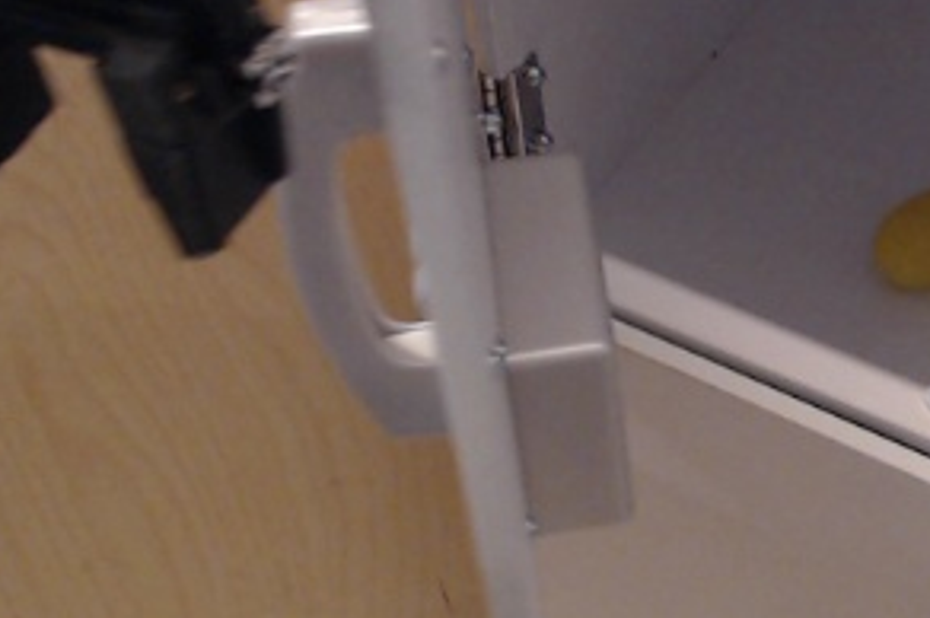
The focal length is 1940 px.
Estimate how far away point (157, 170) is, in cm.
33.3
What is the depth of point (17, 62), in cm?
37.4
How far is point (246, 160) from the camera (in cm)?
35.4
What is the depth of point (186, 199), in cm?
33.7
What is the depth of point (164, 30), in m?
0.314
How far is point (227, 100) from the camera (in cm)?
33.0
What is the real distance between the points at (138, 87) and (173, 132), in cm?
1.0
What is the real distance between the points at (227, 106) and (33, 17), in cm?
3.6
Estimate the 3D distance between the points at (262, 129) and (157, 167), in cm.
2.6
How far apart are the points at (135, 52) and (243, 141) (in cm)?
4.2
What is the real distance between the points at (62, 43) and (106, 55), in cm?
2.5
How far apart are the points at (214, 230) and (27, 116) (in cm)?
6.3
